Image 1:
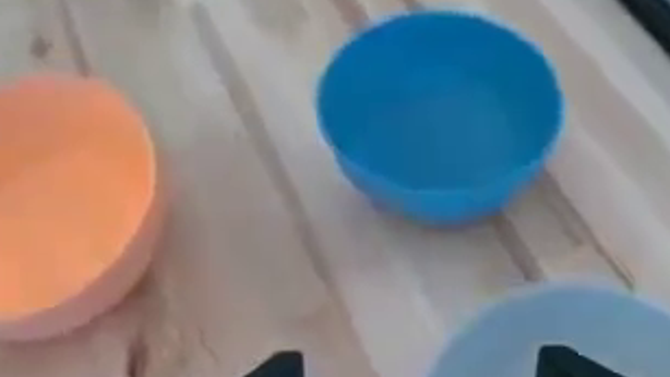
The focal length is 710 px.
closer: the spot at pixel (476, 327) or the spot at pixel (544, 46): The spot at pixel (476, 327)
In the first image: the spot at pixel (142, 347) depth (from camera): 43 centimeters
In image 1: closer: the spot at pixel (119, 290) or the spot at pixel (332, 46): The spot at pixel (119, 290)
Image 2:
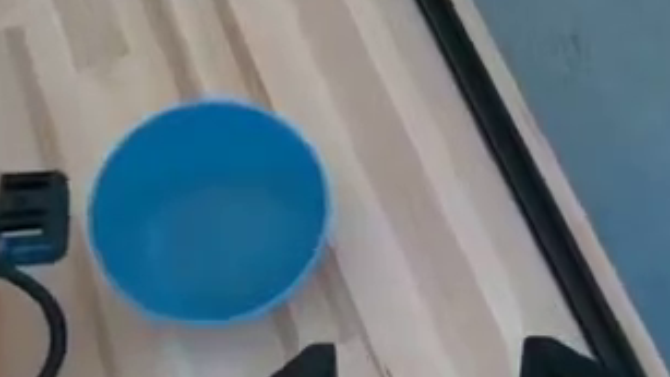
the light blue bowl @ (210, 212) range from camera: 51 centimeters
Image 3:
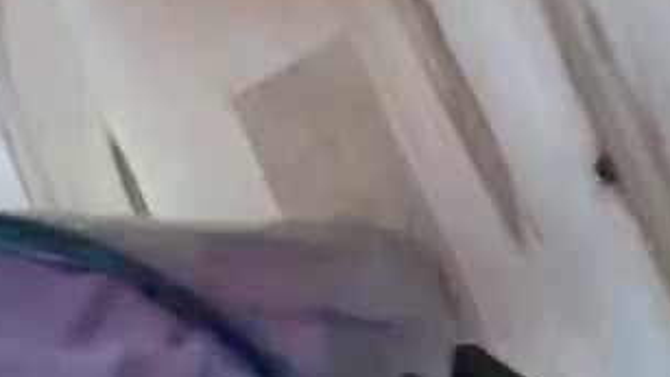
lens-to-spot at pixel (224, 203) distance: 23 centimeters
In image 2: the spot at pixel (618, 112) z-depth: 146 centimeters
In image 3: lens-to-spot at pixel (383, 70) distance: 21 centimeters
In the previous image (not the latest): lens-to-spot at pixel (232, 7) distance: 59 centimeters
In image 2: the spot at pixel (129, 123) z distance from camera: 55 centimeters
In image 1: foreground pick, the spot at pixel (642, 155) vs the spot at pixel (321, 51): The spot at pixel (642, 155)
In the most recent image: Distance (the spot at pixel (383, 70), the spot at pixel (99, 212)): 11 centimeters
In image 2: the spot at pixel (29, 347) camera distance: 48 centimeters
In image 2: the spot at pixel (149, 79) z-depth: 57 centimeters
